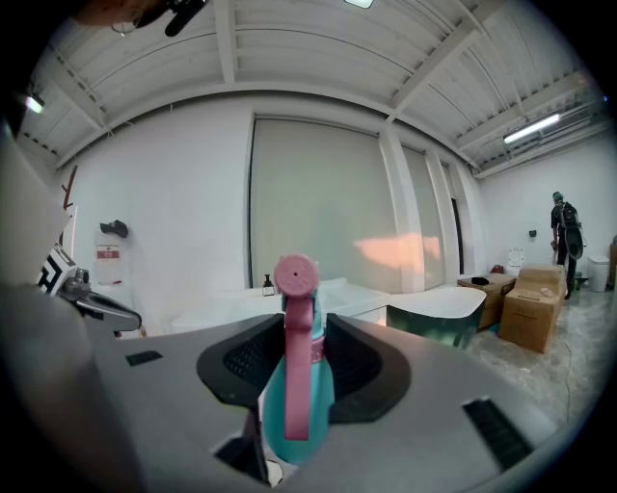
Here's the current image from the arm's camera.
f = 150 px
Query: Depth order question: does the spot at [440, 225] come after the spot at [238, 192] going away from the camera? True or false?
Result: True
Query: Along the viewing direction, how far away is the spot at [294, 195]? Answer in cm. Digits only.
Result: 128.3
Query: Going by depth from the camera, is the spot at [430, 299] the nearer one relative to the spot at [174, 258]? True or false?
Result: False
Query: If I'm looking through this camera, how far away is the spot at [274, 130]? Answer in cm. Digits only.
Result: 132.8
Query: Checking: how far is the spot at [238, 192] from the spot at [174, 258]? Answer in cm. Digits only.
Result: 70.2
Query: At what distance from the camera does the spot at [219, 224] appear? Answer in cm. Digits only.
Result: 95.3
